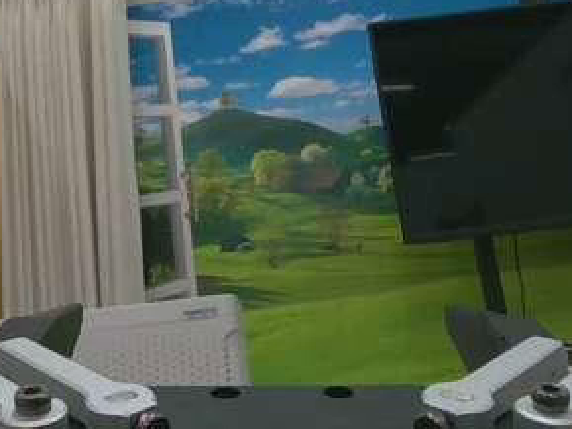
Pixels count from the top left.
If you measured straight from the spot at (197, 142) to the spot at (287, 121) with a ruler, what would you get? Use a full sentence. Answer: distance from the spot at (197, 142) to the spot at (287, 121) is roughly 0.26 m
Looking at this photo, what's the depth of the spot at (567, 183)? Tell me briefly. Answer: The spot at (567, 183) sits 1.86 m from the camera.
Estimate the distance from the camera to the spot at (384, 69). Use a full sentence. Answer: The distance from the camera to the spot at (384, 69) comes out to 1.88 m.
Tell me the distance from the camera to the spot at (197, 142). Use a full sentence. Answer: From where the picture was taken, the spot at (197, 142) is about 2.15 m away.
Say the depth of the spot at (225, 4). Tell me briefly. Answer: The depth of the spot at (225, 4) is 2.23 m.
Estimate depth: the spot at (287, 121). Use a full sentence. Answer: Along the camera's viewing axis, the spot at (287, 121) is 2.16 m out.
